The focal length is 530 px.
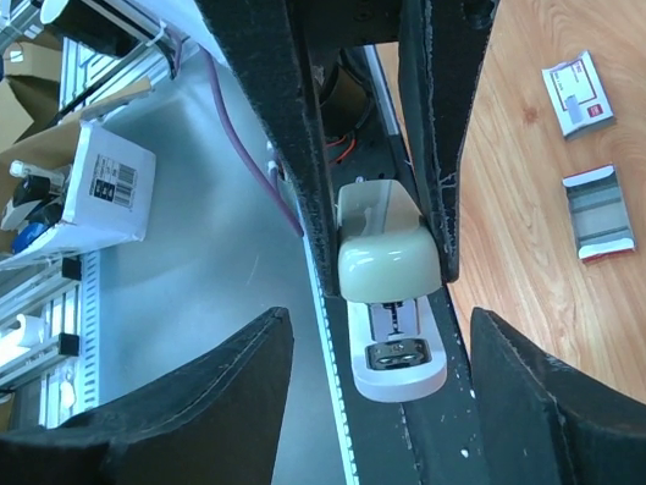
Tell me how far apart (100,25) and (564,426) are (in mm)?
912

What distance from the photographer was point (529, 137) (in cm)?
42.6

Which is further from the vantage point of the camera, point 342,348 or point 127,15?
point 127,15

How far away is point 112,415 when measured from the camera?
75mm

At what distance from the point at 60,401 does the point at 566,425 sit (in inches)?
30.14

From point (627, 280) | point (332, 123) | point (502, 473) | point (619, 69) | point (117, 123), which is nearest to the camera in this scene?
point (502, 473)

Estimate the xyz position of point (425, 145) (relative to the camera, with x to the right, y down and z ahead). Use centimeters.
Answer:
(2.6, -2.4, 12.8)

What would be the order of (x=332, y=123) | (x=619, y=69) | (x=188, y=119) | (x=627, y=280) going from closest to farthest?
(x=627, y=280), (x=619, y=69), (x=332, y=123), (x=188, y=119)

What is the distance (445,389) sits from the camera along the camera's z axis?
0.403 m

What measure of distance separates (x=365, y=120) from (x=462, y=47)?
419 millimetres

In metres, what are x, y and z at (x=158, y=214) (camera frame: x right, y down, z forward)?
(-0.211, -0.036, 0.707)

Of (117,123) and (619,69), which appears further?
(117,123)

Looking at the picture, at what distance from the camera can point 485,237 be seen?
424 millimetres

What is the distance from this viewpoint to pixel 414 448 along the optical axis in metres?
0.403

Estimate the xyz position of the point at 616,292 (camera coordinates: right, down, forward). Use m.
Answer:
(0.209, 0.036, 0.351)

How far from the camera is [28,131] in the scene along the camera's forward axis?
2.787 metres

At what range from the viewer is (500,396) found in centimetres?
9.9

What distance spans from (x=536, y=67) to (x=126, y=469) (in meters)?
0.470

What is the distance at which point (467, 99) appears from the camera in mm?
121

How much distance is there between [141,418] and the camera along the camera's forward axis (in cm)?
7.3

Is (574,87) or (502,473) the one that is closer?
(502,473)

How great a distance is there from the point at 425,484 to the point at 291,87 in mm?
361
